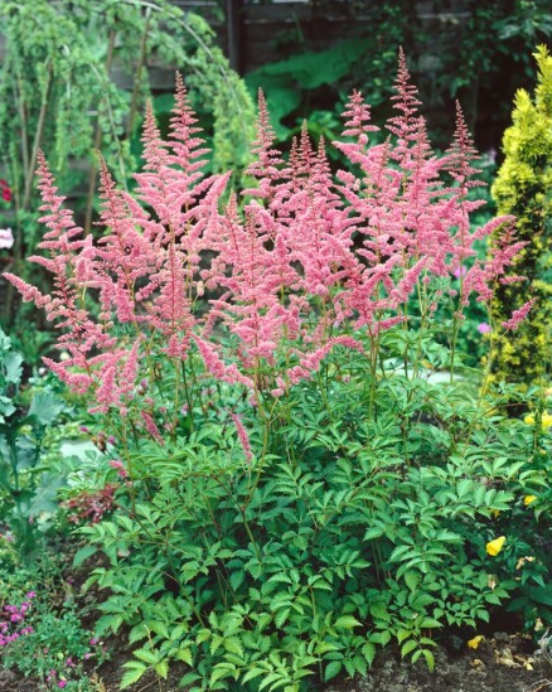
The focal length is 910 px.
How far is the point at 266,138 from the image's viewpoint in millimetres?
2922

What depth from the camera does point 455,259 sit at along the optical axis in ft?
10.1

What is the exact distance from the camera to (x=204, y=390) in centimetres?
393

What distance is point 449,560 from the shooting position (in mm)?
3124

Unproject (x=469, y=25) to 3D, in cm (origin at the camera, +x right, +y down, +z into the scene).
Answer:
(174, -288, 823)

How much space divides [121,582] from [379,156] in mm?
1614

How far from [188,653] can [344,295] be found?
1.18m

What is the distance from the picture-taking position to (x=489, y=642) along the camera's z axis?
124 inches

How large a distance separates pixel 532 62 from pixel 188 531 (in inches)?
273

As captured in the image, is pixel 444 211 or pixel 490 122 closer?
pixel 444 211

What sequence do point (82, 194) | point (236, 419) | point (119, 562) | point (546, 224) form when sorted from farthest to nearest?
1. point (82, 194)
2. point (546, 224)
3. point (119, 562)
4. point (236, 419)

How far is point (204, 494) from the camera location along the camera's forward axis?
9.16ft

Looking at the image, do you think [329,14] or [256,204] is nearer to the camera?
[256,204]

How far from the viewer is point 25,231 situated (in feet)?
21.7

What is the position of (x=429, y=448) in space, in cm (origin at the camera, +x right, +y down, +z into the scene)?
(54, 36, 322)

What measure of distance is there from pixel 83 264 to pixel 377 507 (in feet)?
3.98

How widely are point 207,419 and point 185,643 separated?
0.94m

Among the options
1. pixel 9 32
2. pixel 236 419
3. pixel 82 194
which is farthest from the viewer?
pixel 82 194

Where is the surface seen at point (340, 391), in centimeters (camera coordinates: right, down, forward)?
(22, 15, 310)

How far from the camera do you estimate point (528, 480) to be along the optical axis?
9.43ft

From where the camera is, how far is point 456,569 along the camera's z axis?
10.0 feet

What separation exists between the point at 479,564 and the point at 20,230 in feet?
15.7

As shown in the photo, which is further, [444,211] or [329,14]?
[329,14]
